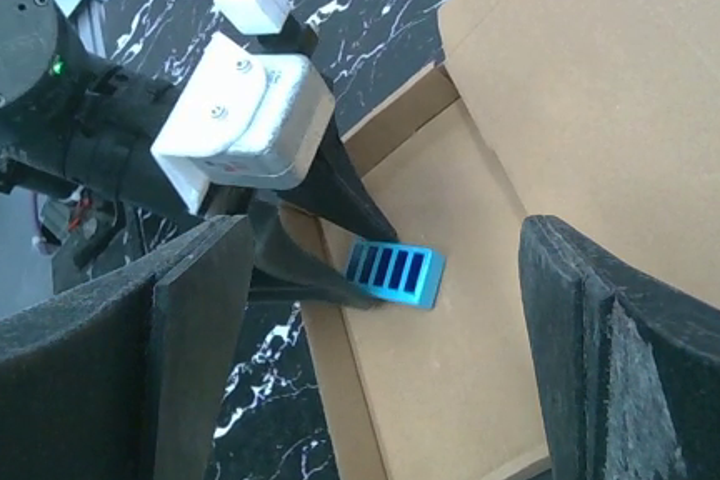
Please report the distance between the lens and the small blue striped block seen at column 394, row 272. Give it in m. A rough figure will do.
0.35m

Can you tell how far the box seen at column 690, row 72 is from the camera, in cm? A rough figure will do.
25cm

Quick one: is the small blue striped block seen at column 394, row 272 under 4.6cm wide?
yes

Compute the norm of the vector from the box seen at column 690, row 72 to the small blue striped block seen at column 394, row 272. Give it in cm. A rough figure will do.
18cm

